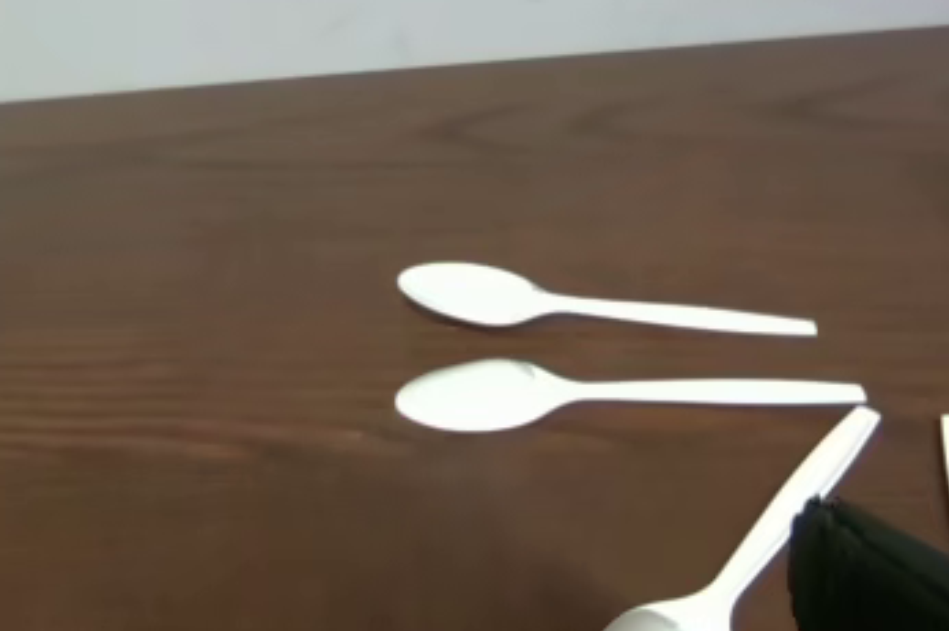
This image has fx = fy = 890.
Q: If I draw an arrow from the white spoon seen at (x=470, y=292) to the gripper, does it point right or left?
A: left
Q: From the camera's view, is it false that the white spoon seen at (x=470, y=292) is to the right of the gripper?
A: no
